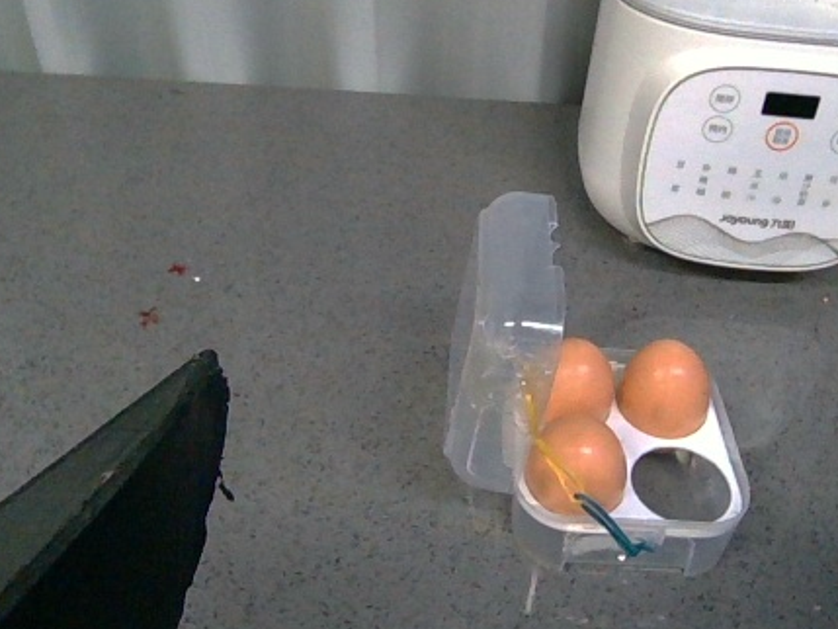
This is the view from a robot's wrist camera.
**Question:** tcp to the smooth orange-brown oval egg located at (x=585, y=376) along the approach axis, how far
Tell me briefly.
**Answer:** 19.1 cm along the approach axis.

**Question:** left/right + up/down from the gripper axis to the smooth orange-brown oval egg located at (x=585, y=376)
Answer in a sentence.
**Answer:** The gripper should go 4.1 cm to the right and 16.8 cm down.

